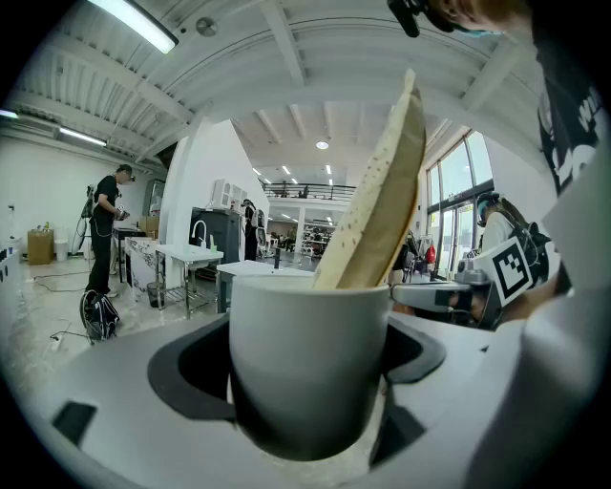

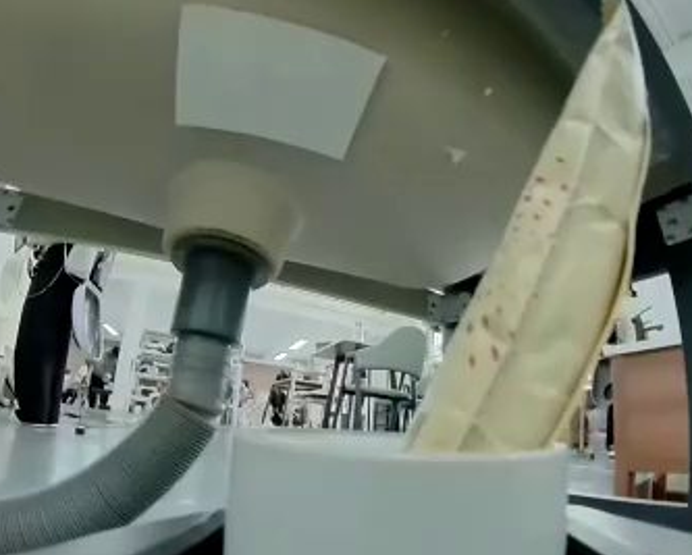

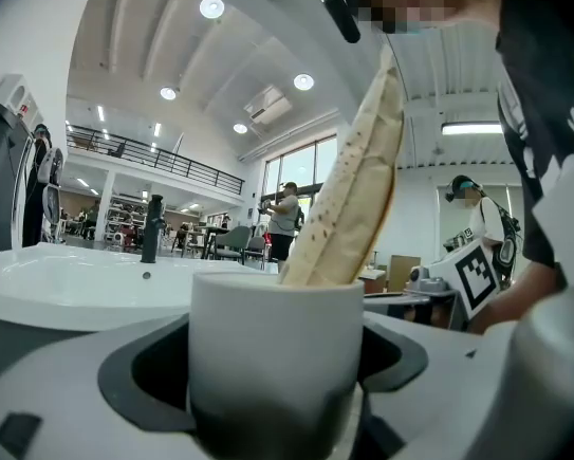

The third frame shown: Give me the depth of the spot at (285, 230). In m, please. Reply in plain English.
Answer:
The distance between the lens and the spot at (285, 230) is 2.34 m.
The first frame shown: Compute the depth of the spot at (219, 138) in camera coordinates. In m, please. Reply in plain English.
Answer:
Measured from the camera, the spot at (219, 138) is 2.60 m away.
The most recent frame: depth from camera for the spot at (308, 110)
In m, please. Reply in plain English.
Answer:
The range from the camera to the spot at (308, 110) is 4.69 m.
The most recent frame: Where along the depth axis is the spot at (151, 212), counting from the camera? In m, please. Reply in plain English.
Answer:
The spot at (151, 212) lies at roughly 0.36 m from the camera.
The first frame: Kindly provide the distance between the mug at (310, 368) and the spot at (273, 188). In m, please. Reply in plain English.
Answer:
Measured in 3D, the distance from the mug at (310, 368) to the spot at (273, 188) is 7.68 m.
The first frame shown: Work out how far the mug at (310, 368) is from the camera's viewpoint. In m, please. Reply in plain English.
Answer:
As far as I can tell, the mug at (310, 368) is 0.05 m from the camera.
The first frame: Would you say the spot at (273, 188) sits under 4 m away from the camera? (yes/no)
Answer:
no
